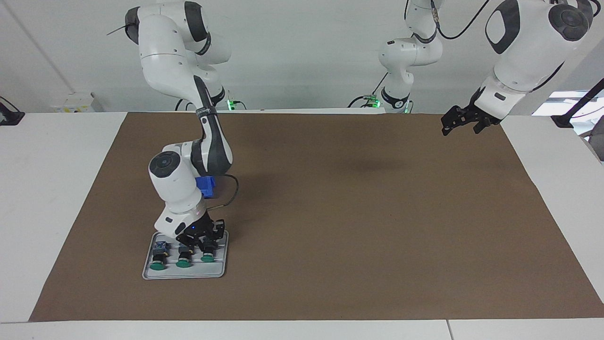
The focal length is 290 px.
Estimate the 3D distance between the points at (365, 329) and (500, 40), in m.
0.74
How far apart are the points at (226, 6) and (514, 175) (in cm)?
149.7
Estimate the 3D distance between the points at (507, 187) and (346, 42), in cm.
110.9
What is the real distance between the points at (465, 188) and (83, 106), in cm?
218.3
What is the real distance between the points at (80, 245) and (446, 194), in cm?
120.2
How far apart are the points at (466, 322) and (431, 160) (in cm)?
55.2
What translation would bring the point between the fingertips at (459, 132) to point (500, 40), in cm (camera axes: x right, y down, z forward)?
-4.0, -15.1, -22.2
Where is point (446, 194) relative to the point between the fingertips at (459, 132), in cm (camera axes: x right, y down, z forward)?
7.8, 18.8, 22.9
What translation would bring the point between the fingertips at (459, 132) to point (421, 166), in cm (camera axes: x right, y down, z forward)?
1.9, 8.9, 29.6
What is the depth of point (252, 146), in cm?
113.7
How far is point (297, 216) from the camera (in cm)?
96.7
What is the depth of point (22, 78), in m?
1.74
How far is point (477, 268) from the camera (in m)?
0.87
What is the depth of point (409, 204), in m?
0.99
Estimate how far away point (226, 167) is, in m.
0.75
